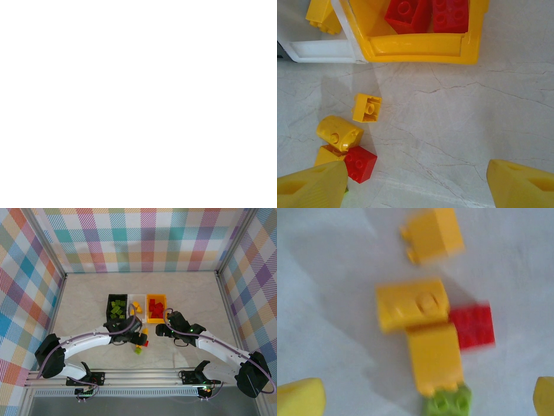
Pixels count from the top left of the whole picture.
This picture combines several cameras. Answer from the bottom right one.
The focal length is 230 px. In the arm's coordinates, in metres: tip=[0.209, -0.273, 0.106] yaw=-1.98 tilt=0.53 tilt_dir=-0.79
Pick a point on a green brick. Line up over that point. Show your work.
Green brick: at (446, 410)
Spot straight below the gripper: (409, 360)
Offset right in the picture ≈ 0.028 m
Offset up in the picture ≈ -0.040 m
Picture right, in the arm's axes = (cos(yaw), sin(yaw)) = (cos(-1.98), sin(-1.98)) = (-0.398, -0.917)
Picture up, in the arm's axes = (-sin(yaw), cos(yaw)) = (0.917, -0.398)
Move = offset right × picture right + offset up × picture up = 0.028 × (-0.398, -0.917) + (-0.040) × (0.917, -0.398) = (-0.048, -0.010) m
New position = tip + move = (0.209, -0.273) + (-0.048, -0.010) = (0.161, -0.283) m
Distance to move = √((-0.048)² + (-0.010)²) = 0.049 m
Already lined up (within 0.02 m)? 0.049 ≥ 0.02, so no
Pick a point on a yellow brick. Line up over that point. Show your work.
Yellow brick: at (434, 357)
Spot straight below the gripper: (409, 360)
Offset right in the picture ≈ 0.016 m
Offset up in the picture ≈ 0.001 m
Picture right, in the arm's axes = (cos(yaw), sin(yaw)) = (cos(-1.98), sin(-1.98)) = (-0.398, -0.917)
Picture up, in the arm's axes = (-sin(yaw), cos(yaw)) = (0.917, -0.398)
Move = offset right × picture right + offset up × picture up = 0.016 × (-0.398, -0.917) + 0.001 × (0.917, -0.398) = (-0.005, -0.015) m
New position = tip + move = (0.209, -0.273) + (-0.005, -0.015) = (0.204, -0.288) m
Distance to move = √((-0.005)² + (-0.015)²) = 0.016 m
Already lined up (within 0.02 m)? 0.016 < 0.02, so yes
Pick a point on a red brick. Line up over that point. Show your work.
Red brick: at (473, 326)
Spot straight below the gripper: (409, 360)
Offset right in the picture ≈ 0.046 m
Offset up in the picture ≈ 0.020 m
Picture right, in the arm's axes = (cos(yaw), sin(yaw)) = (cos(-1.98), sin(-1.98)) = (-0.398, -0.917)
Picture up, in the arm's axes = (-sin(yaw), cos(yaw)) = (0.917, -0.398)
Move = offset right × picture right + offset up × picture up = 0.046 × (-0.398, -0.917) + 0.020 × (0.917, -0.398) = (0.000, -0.050) m
New position = tip + move = (0.209, -0.273) + (0.000, -0.050) = (0.209, -0.323) m
Distance to move = √(0.000² + (-0.050)²) = 0.050 m
Already lined up (within 0.02 m)? 0.050 ≥ 0.02, so no
